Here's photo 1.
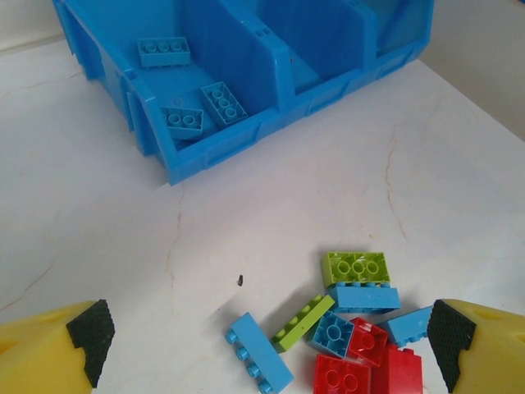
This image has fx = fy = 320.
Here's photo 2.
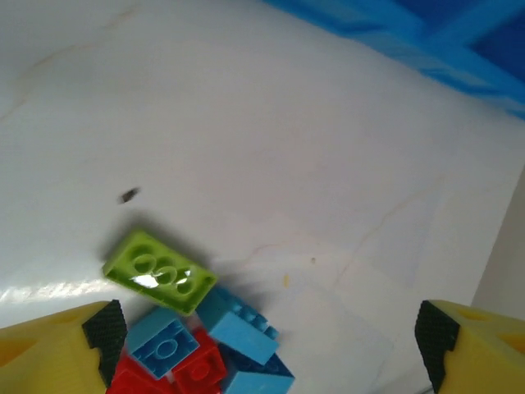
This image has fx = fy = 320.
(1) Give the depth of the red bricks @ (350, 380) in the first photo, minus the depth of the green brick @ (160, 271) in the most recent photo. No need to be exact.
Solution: 3 inches
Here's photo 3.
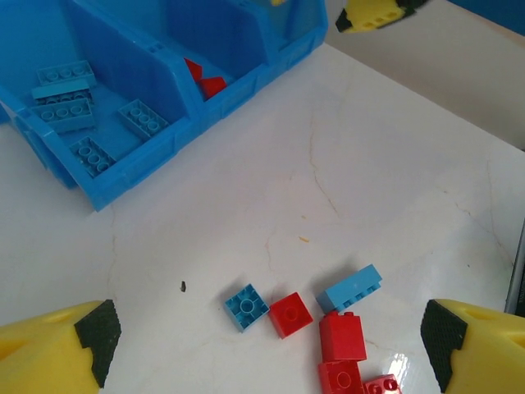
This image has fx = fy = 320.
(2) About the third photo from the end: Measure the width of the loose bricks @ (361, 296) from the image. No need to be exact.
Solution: 1 inch
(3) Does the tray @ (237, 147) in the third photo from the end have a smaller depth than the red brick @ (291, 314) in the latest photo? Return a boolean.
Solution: false
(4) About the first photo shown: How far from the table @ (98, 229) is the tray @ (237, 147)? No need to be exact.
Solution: 6 inches
